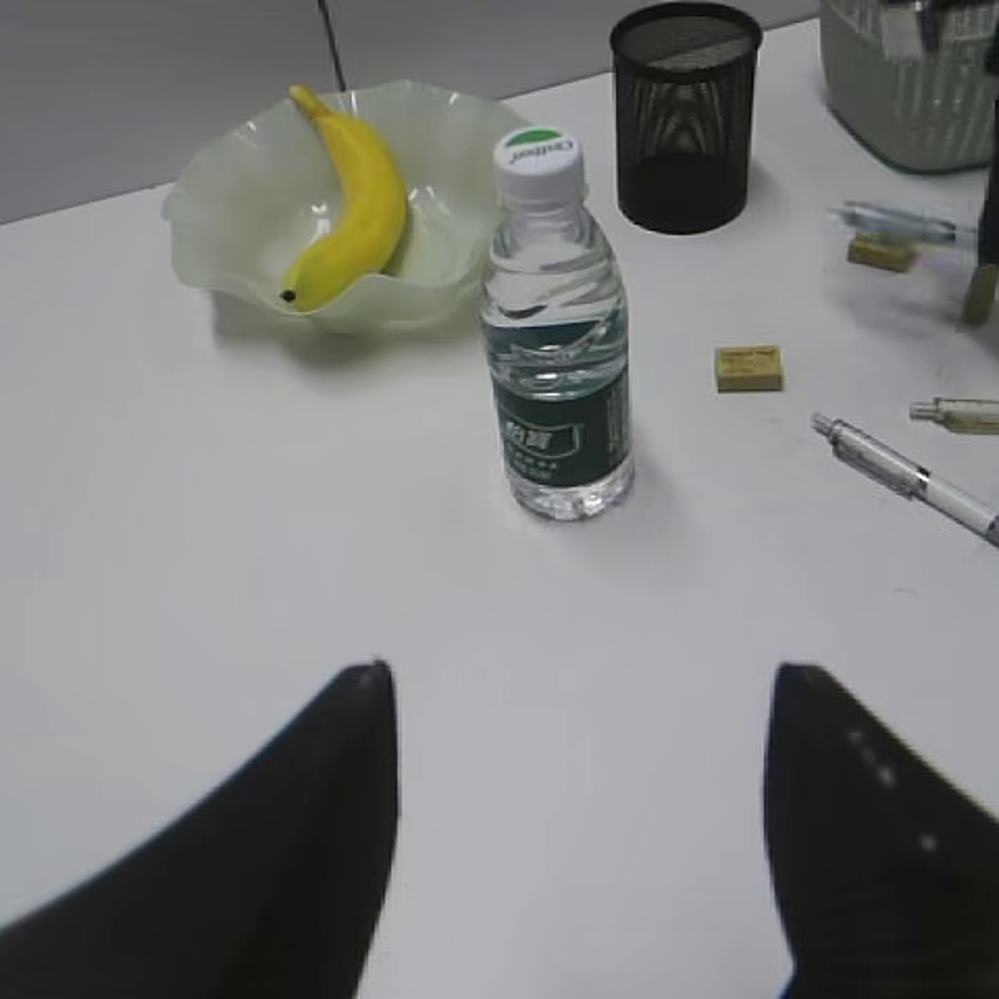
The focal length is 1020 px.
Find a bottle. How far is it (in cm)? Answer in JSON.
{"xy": [552, 292], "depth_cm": 37.5}
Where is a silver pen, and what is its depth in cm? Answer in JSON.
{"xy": [858, 448], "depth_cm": 46.9}
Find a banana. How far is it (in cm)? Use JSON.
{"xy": [359, 248], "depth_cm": 55.4}
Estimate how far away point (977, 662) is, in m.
0.398
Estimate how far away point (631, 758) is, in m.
0.381
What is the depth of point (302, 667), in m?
0.419
